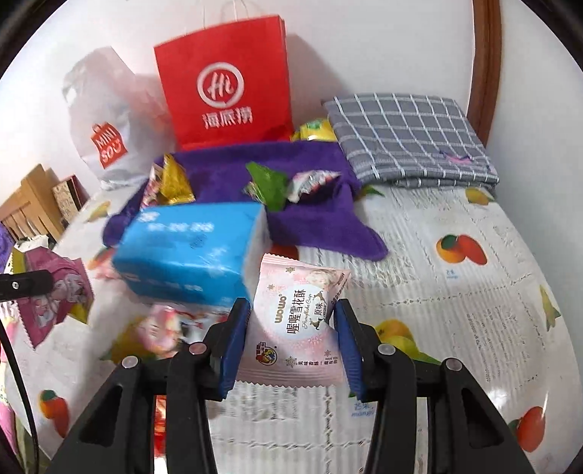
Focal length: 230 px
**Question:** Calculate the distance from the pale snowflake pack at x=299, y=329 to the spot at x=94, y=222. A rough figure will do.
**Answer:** approximately 47 centimeters

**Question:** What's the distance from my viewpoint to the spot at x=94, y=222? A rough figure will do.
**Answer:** approximately 34 centimeters

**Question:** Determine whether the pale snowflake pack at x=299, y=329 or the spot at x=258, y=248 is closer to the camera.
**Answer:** the pale snowflake pack at x=299, y=329

